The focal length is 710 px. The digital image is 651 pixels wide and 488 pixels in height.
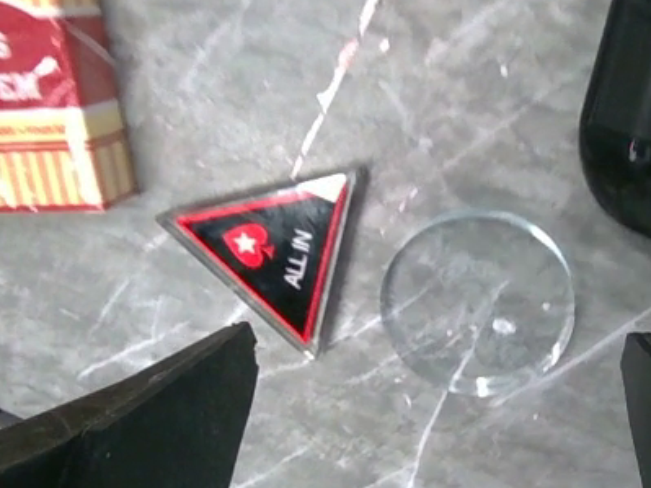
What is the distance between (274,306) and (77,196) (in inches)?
2.70

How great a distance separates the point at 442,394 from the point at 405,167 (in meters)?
0.082

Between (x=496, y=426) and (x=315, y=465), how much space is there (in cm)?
7.1

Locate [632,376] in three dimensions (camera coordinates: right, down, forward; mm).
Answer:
(61, 26, 132)

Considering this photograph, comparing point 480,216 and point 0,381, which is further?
point 0,381

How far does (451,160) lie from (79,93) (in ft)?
0.364

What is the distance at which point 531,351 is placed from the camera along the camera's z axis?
229 millimetres

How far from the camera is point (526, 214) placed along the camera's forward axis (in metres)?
0.217

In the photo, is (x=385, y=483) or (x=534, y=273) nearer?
(x=534, y=273)

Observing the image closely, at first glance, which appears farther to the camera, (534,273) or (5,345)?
(5,345)

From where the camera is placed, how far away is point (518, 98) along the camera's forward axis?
20.7 centimetres

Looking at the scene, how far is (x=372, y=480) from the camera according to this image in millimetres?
267

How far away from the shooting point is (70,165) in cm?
23.1

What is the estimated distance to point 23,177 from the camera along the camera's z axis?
0.777 ft

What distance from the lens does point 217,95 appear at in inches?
9.16

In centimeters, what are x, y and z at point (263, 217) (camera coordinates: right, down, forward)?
(-1.9, -0.8, 23.5)

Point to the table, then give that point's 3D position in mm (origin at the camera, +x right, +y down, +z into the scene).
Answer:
[444, 28], at (35, -63, 206)

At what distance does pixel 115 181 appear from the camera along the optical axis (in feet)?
0.784
